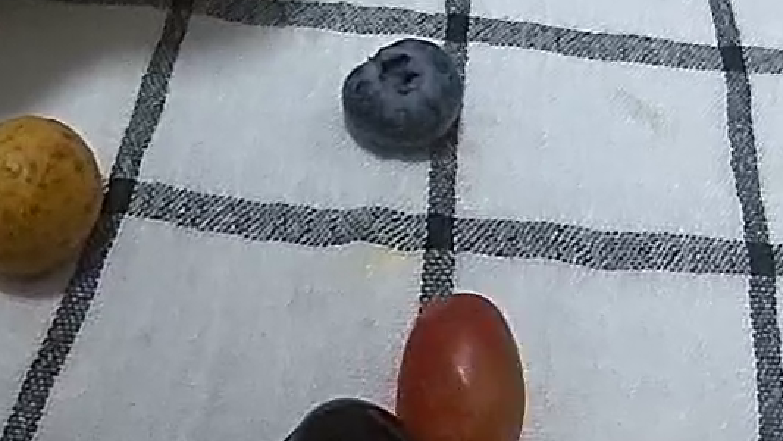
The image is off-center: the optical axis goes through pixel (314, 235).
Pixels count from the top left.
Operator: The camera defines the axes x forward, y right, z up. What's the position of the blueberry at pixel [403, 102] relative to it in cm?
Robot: (15.9, 1.3, 2.8)
